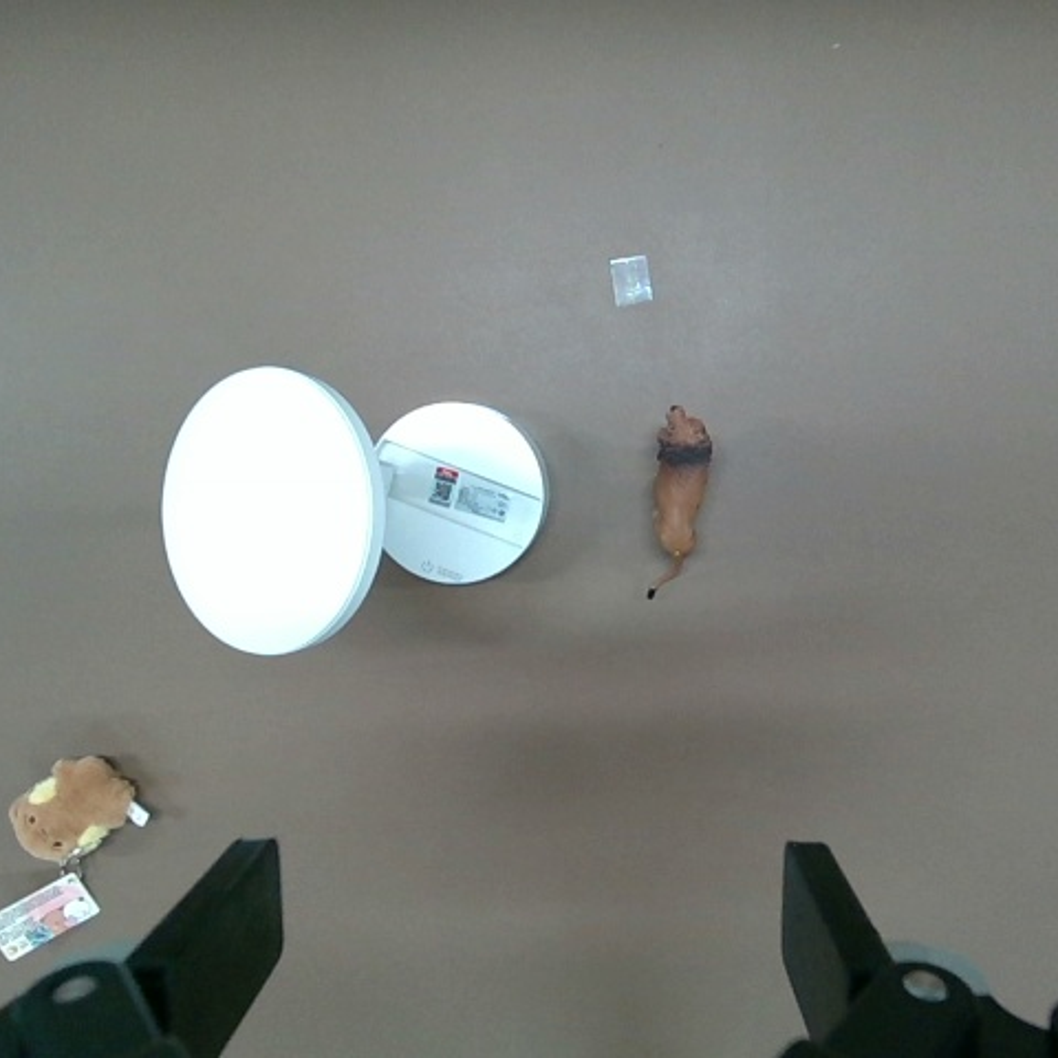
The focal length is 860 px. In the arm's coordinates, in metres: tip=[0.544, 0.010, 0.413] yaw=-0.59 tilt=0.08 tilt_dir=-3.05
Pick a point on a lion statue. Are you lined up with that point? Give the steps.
Lion statue: at (679, 497)
Going straight down, the gripper lands at: (614, 542)
Error right in the picture: about 0.042 m
Error up in the picture: about 0.036 m
Picture right, in the arm's axes = (cos(yaw), sin(yaw)) = (cos(-0.59), sin(-0.59)) = (0.831, -0.556)
Picture up, in the arm's axes = (-sin(yaw), cos(yaw)) = (0.556, 0.831)
Move = error right * picture right + error up * picture up = 0.042 * (0.831, -0.556) + 0.036 * (0.556, 0.831) = (0.055, 0.007) m
New position = tip + move = (0.544, 0.010) + (0.055, 0.007) = (0.599, 0.017) m
Distance to move = sqrt(0.055^2 + 0.007^2) = 0.055 m
Lined up (within 0.02 m)? 0.055 >= 0.02, so no
